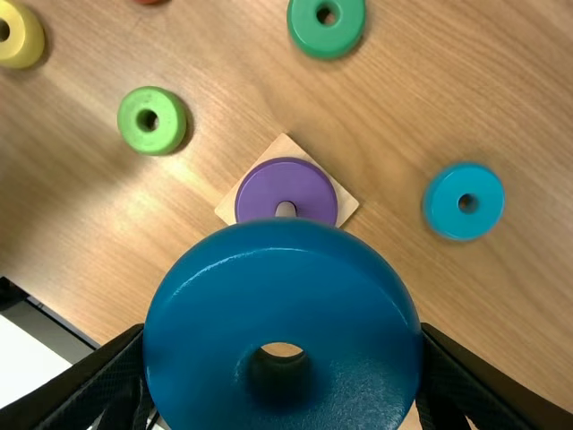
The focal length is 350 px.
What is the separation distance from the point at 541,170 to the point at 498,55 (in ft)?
0.327

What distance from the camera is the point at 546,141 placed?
27.9 centimetres

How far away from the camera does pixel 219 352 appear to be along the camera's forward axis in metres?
0.073

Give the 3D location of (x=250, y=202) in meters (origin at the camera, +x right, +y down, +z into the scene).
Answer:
(-0.022, -0.011, 0.256)

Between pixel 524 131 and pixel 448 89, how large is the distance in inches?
2.83

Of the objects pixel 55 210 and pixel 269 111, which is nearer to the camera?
pixel 269 111

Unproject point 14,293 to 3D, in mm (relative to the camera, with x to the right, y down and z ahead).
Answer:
(-259, 75, 334)

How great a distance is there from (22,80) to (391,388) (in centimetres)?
35.0

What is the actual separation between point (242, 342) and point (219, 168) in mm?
233

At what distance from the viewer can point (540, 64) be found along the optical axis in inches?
10.57

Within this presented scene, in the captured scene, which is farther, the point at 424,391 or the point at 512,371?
the point at 512,371

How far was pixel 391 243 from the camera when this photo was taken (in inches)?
11.78

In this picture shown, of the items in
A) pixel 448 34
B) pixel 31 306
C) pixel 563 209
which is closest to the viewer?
pixel 448 34

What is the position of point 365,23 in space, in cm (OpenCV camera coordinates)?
(6.6, -15.0, 26.8)

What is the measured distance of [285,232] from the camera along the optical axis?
0.239 ft

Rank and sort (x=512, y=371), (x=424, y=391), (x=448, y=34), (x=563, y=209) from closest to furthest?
(x=424, y=391) < (x=448, y=34) < (x=563, y=209) < (x=512, y=371)

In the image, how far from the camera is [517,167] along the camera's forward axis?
284 millimetres

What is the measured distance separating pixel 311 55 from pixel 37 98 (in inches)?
8.99

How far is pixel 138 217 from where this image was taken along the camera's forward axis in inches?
11.87

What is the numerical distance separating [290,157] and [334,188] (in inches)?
1.65

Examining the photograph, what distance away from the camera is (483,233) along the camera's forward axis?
27.6cm

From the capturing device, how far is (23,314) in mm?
344

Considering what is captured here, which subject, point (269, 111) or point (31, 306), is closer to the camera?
point (269, 111)
